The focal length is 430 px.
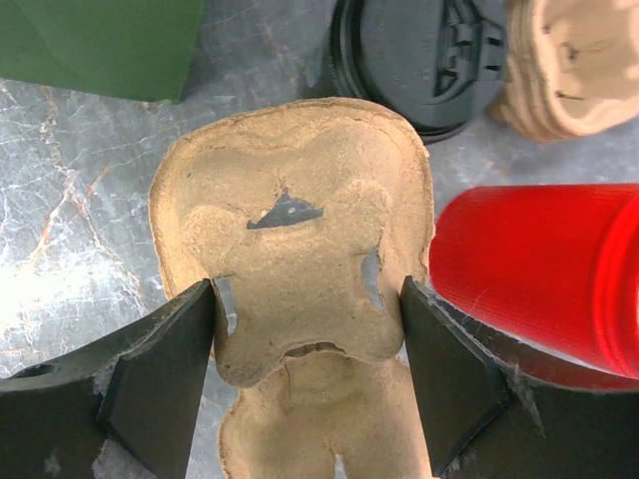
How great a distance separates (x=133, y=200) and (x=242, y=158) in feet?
0.453

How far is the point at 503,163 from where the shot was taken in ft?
1.146

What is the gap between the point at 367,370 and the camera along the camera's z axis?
171mm

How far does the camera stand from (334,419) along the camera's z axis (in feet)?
0.559

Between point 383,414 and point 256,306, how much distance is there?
0.077 m

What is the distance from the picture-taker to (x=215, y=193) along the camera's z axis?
0.404 ft

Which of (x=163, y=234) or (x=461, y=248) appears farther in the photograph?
(x=461, y=248)

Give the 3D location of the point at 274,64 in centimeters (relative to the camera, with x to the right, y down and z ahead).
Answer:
(-2.9, -11.1, 27.3)

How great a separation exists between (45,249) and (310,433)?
0.583ft

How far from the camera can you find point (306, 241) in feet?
0.400

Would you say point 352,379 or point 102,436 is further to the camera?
point 352,379

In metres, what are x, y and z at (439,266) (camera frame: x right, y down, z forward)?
(0.089, 0.020, 0.321)

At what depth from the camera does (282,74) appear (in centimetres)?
27.6

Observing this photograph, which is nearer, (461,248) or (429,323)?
(429,323)

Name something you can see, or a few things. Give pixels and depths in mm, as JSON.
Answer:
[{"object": "brown pulp cup carrier", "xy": [291, 240], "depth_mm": 122}]

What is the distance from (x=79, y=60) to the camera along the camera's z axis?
182 mm

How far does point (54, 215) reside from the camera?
0.236 m

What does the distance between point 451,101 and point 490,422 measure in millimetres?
160
